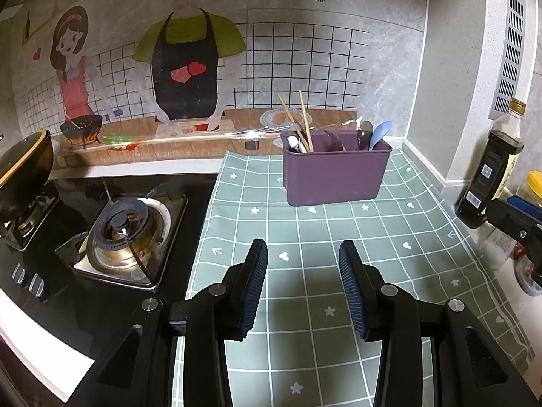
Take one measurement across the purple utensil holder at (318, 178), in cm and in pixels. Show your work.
Actual size ≈ 18.2 cm
Opposite edges: (282, 168), (386, 167)
Apparent size = √((386 − 282)² + (168 − 167)²) = 104 px
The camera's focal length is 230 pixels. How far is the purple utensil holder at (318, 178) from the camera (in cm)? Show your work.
Depth = focal length × actual size / apparent size = 230 × 18.2 / 104 = 40.2 cm
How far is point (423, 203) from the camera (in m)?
0.425
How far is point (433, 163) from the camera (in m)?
0.454
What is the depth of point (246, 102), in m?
0.480
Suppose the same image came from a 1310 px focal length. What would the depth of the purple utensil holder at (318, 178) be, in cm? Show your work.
Depth = focal length × actual size / apparent size = 1310 × 18.2 / 104 = 229.2 cm
